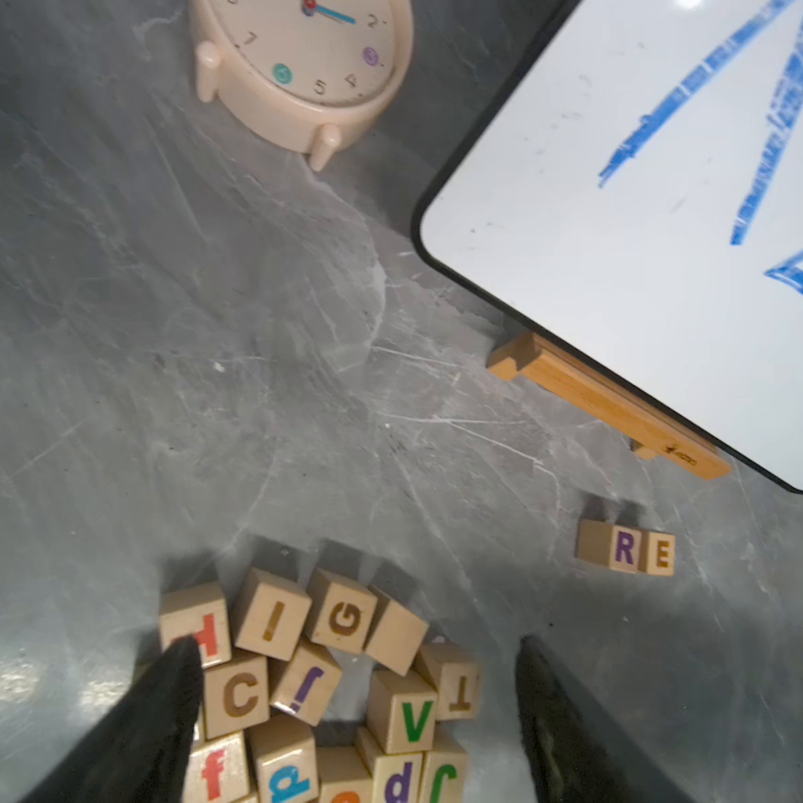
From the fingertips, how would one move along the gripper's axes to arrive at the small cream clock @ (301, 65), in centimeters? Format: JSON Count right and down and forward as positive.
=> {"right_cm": -3.5, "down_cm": -13.2, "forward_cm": 23.1}
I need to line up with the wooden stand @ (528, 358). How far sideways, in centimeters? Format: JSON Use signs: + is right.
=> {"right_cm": 9.6}
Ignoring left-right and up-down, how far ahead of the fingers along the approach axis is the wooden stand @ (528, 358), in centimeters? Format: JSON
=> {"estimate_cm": 18.8}
